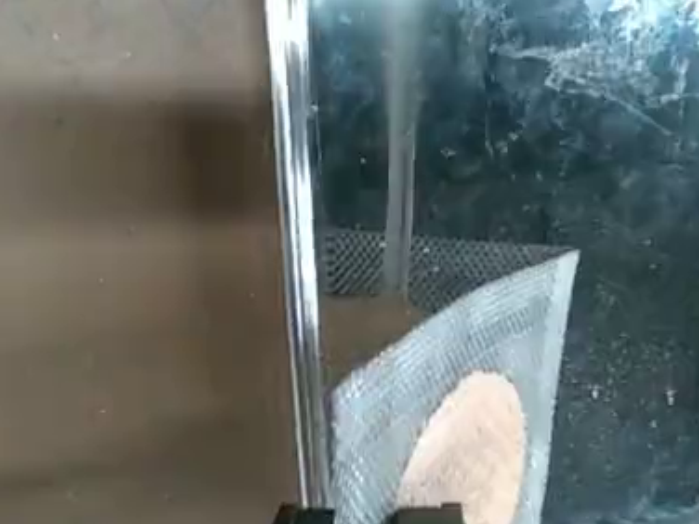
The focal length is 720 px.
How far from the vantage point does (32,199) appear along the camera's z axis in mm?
182

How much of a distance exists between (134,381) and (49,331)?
0.083 feet

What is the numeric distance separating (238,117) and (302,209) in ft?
0.09

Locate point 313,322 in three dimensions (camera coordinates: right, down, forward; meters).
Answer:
(-0.010, 0.017, 0.201)

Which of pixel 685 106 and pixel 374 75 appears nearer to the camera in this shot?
pixel 374 75

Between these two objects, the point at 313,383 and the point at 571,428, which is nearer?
the point at 313,383

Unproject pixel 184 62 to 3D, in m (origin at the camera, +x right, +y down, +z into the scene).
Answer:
(-0.039, -0.048, 0.182)

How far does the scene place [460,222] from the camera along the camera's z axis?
0.21 meters

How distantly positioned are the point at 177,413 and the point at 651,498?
18.0 centimetres

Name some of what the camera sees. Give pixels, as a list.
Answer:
- mesh square [448,448]

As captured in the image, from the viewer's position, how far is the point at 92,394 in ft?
0.65

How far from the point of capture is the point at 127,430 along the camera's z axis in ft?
0.67

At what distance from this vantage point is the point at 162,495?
21.1 cm

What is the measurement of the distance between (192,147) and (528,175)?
9.5 cm

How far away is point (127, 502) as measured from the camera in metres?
0.21

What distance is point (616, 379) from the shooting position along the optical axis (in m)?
0.24

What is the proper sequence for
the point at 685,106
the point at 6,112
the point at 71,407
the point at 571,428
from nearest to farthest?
the point at 6,112
the point at 71,407
the point at 685,106
the point at 571,428

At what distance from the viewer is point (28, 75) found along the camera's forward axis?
17.5 cm
